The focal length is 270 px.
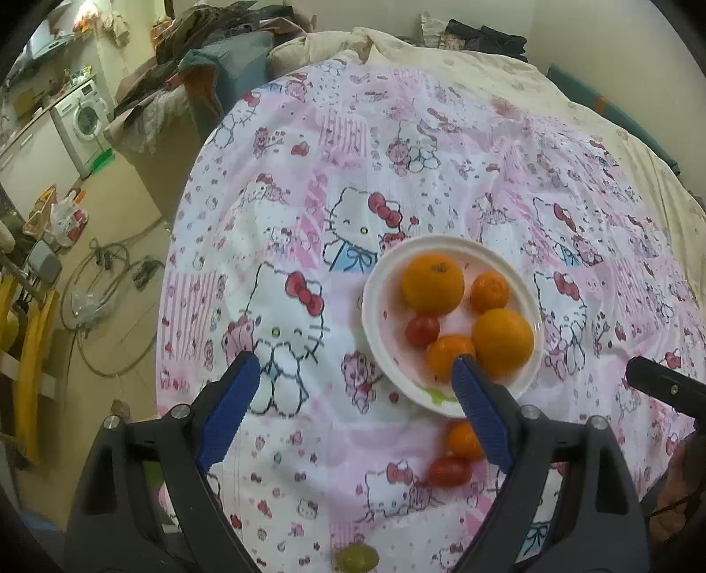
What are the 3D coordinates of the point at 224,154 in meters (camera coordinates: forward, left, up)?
(0.314, 0.179, 0.176)

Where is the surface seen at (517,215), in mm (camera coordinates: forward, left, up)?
(347, -246, 101)

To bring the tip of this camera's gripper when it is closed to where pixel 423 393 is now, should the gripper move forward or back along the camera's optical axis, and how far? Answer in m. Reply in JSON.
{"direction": "forward", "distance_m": 0.077}

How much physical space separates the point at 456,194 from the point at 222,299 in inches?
12.98

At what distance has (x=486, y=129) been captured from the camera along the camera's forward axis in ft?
1.426

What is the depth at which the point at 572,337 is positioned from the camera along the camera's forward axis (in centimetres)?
23.5

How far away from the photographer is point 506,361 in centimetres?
20.6

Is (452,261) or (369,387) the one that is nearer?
(369,387)

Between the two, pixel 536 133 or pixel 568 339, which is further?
pixel 536 133

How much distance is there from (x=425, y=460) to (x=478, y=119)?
65.7cm

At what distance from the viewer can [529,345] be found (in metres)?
0.202

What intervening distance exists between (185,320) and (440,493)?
31.1 cm

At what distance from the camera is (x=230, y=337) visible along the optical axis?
0.222 metres

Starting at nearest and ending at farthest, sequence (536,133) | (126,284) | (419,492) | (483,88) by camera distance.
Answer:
(419,492)
(536,133)
(483,88)
(126,284)

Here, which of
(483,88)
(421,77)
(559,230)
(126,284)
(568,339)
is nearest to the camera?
(568,339)

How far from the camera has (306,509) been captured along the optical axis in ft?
0.500

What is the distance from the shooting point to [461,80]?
2.238ft

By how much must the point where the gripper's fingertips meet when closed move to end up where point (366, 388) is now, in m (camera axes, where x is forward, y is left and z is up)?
(0.088, -0.010, -0.055)

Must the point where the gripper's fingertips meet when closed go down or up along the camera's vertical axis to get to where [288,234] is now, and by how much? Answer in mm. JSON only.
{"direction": "up", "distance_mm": 87}

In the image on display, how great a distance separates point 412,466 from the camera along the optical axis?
0.187 metres

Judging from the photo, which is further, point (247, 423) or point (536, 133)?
point (536, 133)

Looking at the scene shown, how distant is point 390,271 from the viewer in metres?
0.271

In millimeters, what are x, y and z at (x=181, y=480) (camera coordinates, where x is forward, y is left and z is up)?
(40, 40, -46)

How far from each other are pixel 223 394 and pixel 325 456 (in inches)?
5.63

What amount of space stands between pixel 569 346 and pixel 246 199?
1.391 ft

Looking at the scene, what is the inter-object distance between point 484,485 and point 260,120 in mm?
530

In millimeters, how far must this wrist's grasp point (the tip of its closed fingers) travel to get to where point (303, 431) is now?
106
